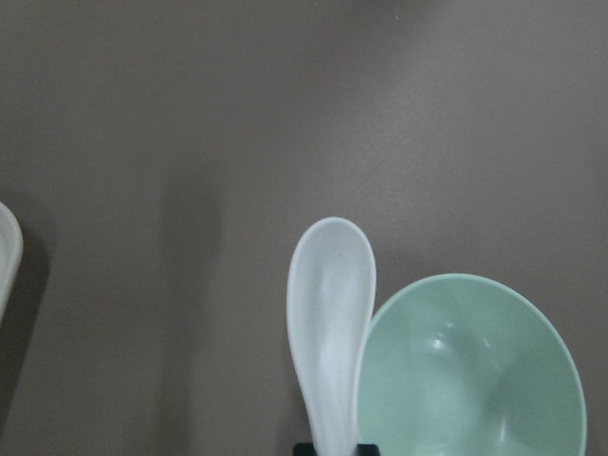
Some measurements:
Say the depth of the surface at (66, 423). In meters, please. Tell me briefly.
0.237 metres or so.
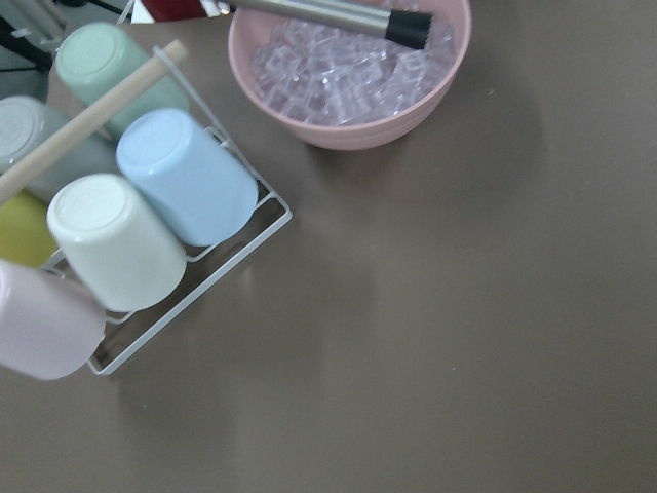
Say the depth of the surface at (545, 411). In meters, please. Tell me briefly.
0.368 metres or so.
